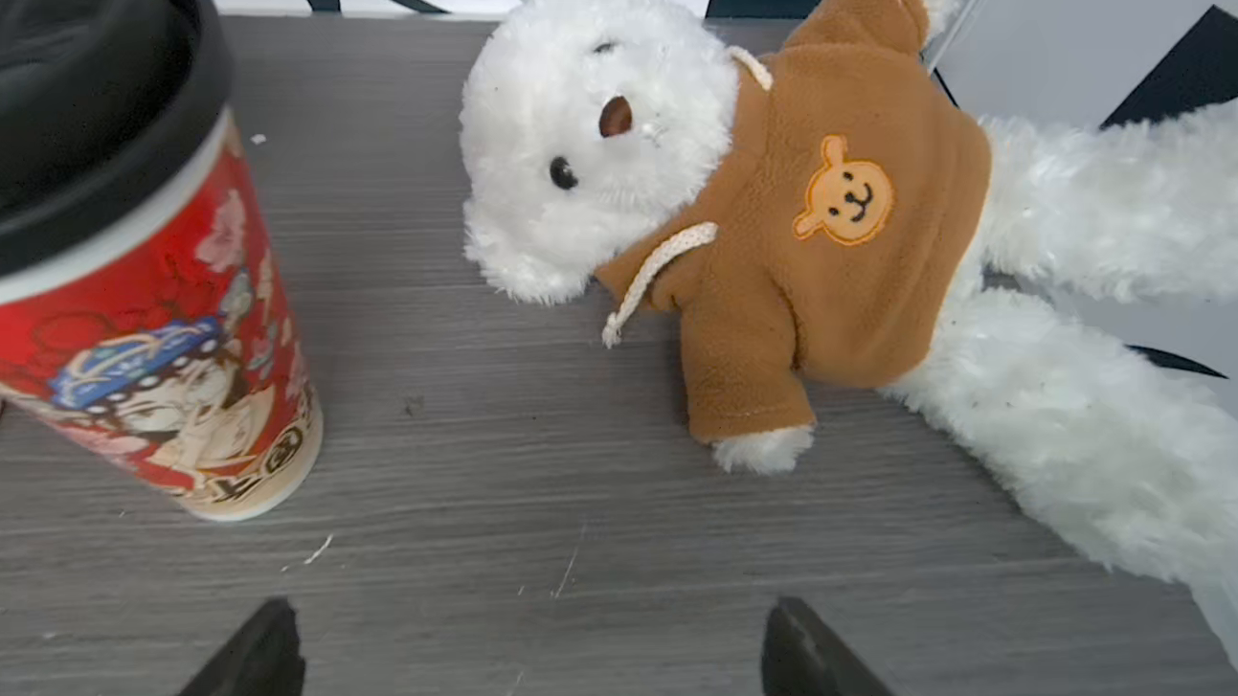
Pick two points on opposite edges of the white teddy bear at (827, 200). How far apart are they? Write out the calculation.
True span ~ 29.0 cm
Edge pixels: (464, 109), (1213, 297)
Span in pixels = sqrt((1213 - 464)**2 + (297 - 109)**2) = 772 px
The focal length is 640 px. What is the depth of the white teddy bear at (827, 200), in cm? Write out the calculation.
Distance from the camera = focal length * true span / span in pixels = 640 * 29.0 / 772 = 24.0 cm
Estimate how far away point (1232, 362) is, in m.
0.285
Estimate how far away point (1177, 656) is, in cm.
23.0
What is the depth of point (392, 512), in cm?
24.5
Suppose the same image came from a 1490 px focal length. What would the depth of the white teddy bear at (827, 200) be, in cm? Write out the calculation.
Distance from the camera = focal length * true span / span in pixels = 1490 * 29.0 / 772 = 56.0 cm
